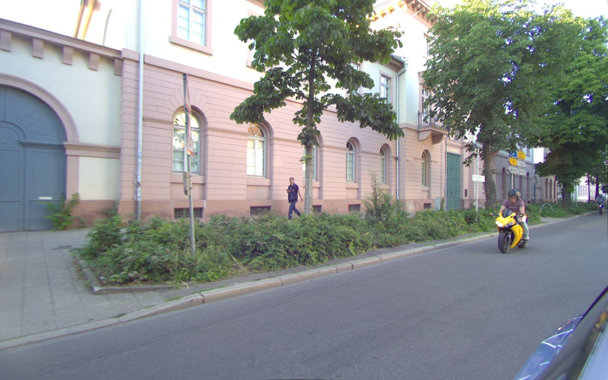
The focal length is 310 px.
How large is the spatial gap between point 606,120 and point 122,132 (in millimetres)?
30516

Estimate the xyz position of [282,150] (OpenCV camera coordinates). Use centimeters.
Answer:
(-78, -155, 1412)

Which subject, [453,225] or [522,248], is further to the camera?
[453,225]

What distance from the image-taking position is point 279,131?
13987mm

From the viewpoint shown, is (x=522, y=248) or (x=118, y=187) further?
(x=118, y=187)

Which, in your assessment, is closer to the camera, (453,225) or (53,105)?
(53,105)

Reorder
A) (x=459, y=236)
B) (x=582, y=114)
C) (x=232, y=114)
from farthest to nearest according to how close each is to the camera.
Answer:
(x=582, y=114)
(x=459, y=236)
(x=232, y=114)

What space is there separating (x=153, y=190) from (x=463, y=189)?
24.7 meters

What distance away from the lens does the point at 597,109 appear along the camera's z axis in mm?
24008

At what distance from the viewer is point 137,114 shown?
404 inches

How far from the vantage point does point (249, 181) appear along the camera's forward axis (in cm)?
1318

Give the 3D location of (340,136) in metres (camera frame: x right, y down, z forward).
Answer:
(2.12, -2.53, 16.62)

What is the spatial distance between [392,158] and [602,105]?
711 inches

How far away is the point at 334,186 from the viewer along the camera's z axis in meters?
16.3

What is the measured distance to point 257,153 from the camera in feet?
45.6

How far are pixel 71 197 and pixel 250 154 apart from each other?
6.53m

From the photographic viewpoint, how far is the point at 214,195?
39.4 feet

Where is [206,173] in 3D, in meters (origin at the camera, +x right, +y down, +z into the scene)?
(-3.52, -0.47, 11.88)

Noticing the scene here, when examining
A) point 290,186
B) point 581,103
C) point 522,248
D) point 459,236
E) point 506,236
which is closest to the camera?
point 506,236

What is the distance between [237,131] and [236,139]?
1.01 ft

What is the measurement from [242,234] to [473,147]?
42.9ft

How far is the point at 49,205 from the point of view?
917cm

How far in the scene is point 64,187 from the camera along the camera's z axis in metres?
9.55
